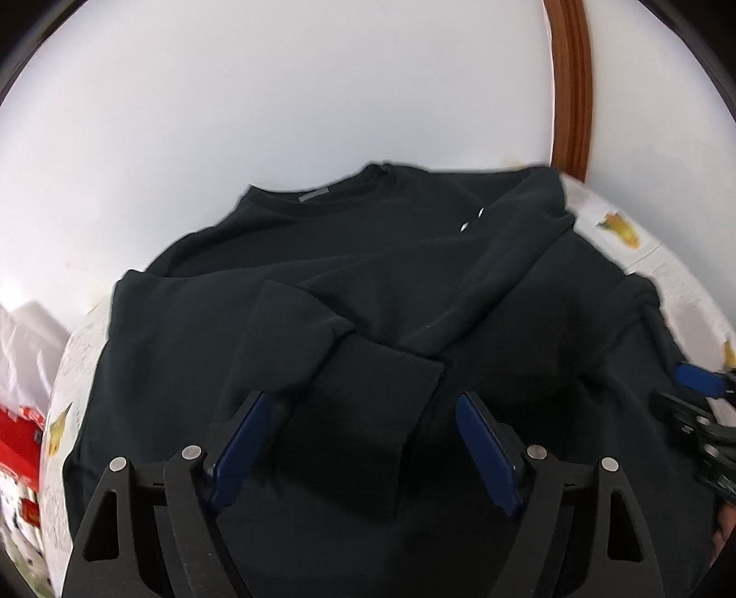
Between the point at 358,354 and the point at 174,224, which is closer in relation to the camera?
the point at 358,354

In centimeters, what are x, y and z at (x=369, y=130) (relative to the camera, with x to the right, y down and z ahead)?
(0.6, -24.6, 31.7)

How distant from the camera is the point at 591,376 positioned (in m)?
0.118

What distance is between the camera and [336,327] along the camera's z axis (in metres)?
0.147

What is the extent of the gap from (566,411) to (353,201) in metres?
0.268

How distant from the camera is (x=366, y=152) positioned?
0.338 m

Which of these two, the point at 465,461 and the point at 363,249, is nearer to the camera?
the point at 465,461

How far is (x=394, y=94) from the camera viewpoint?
286mm

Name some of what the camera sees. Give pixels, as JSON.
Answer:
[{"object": "black sweatshirt", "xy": [376, 275]}, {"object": "sleeve cuff", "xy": [381, 391]}]

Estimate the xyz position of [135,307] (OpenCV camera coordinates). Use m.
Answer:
(-0.219, -0.008, 0.205)

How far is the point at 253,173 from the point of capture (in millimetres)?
310

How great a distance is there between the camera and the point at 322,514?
0.344ft

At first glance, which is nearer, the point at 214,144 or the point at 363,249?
the point at 363,249

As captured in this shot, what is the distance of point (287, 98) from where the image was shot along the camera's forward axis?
257 millimetres

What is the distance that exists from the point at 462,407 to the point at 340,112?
0.355m

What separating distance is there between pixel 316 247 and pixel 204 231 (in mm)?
146

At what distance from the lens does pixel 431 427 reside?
0.119 meters
